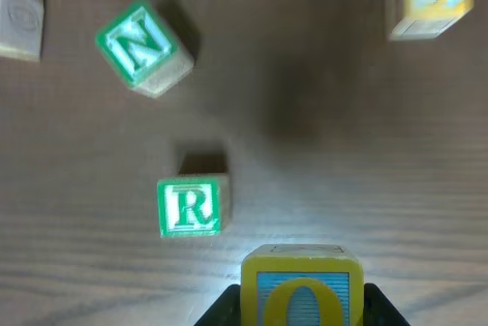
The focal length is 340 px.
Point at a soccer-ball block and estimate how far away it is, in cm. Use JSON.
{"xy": [420, 19], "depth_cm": 16.4}
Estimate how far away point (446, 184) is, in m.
0.196
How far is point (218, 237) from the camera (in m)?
0.197
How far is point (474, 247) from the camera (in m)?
0.200
